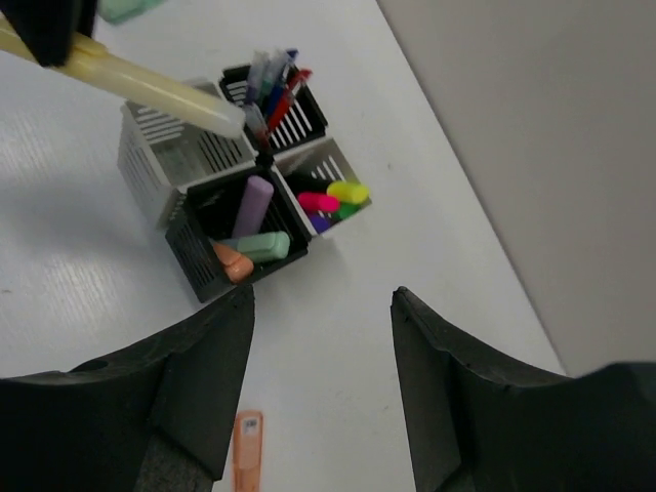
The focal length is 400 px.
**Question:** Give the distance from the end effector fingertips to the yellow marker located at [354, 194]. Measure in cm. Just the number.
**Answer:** 23.5

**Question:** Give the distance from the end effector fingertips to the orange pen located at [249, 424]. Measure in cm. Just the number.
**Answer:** 27.2

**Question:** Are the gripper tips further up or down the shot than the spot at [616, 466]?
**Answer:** up

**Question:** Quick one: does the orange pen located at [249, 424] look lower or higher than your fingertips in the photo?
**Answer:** lower

